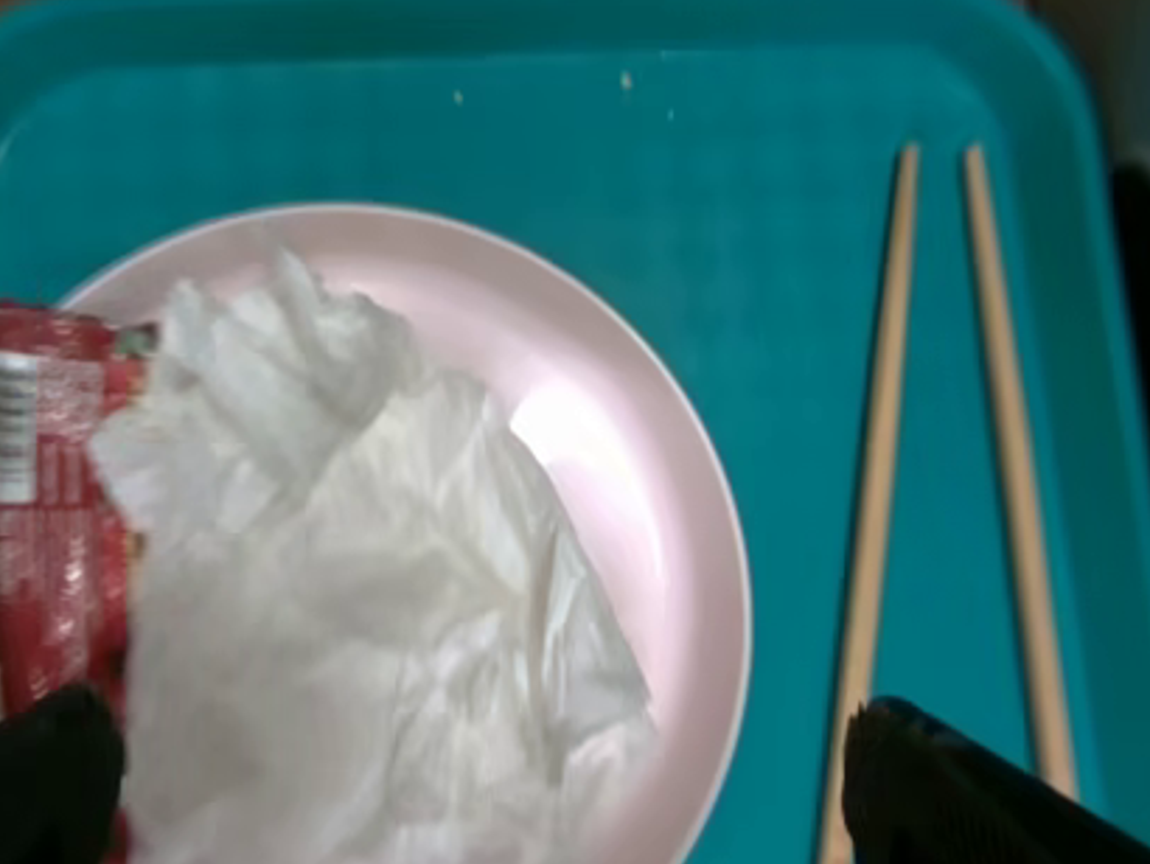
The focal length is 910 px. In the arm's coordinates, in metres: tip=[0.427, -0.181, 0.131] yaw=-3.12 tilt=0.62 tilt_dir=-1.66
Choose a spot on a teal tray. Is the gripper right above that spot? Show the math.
Teal tray: pixel (657, 119)
Going straight down, the gripper lands at: (440, 634)
Offset right in the picture ≈ 0.058 m
Offset up in the picture ≈ 0.138 m
Picture right, in the arm's axes = (cos(yaw), sin(yaw)) = (cos(-3.12), sin(-3.12)) = (-1.000, -0.022)
Picture up, in the arm's axes = (-sin(yaw), cos(yaw)) = (0.022, -1.000)
Move = offset right · picture right + offset up · picture up = 0.058 · (-1.000, -0.022) + 0.138 · (0.022, -1.000) = (-0.055, -0.139) m
New position = tip + move = (0.427, -0.181) + (-0.055, -0.139) = (0.372, -0.320) m
Length of the move = √((-0.055)² + (-0.139)²) = 0.149 m
Lined up (within 0.02 m)? 0.149 ≥ 0.02, so no
